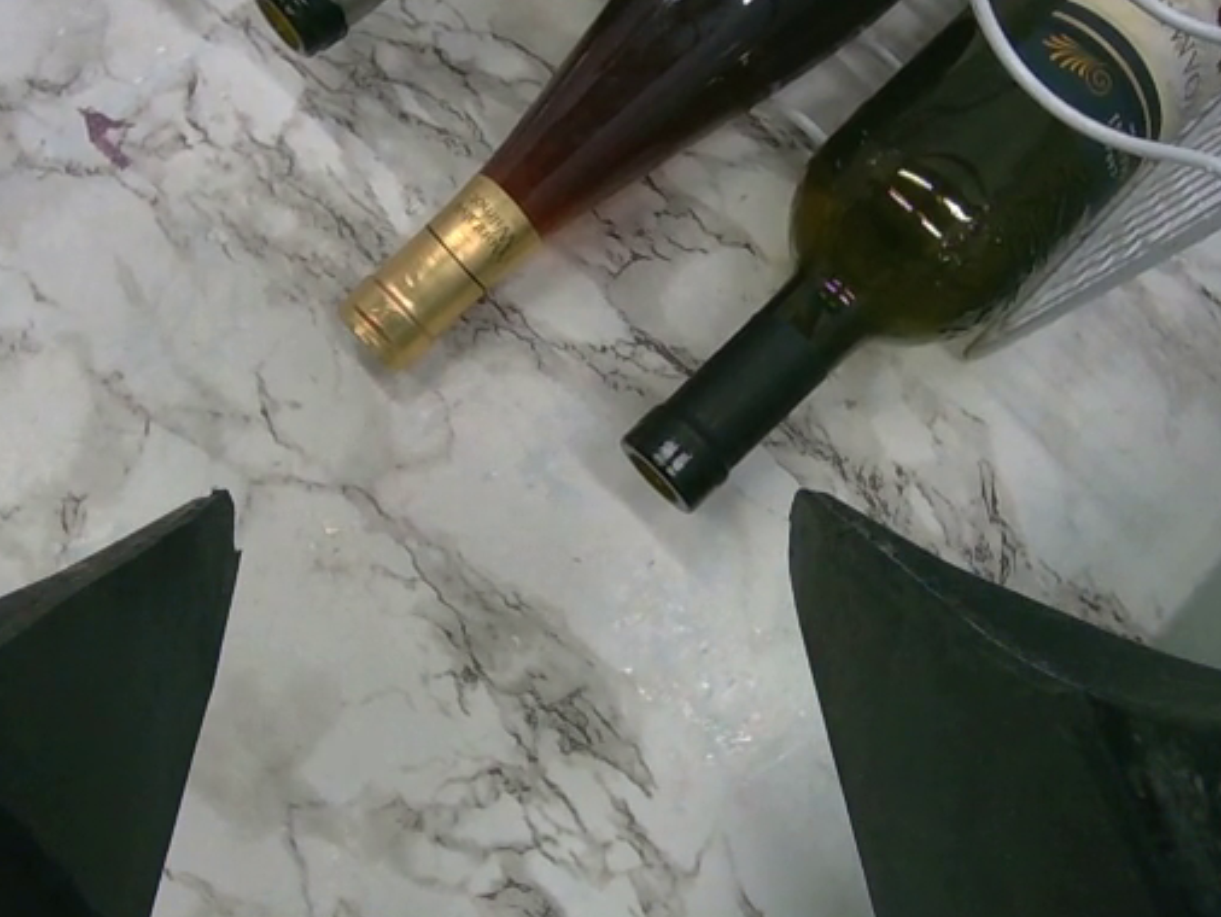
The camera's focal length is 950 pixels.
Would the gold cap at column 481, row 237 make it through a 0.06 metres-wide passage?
Yes
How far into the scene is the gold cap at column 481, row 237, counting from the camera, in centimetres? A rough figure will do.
29 centimetres
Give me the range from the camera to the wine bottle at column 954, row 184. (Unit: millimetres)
265 millimetres
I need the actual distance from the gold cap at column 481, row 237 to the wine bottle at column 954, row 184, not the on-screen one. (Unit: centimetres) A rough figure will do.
14 centimetres
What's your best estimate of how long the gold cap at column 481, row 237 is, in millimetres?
63 millimetres
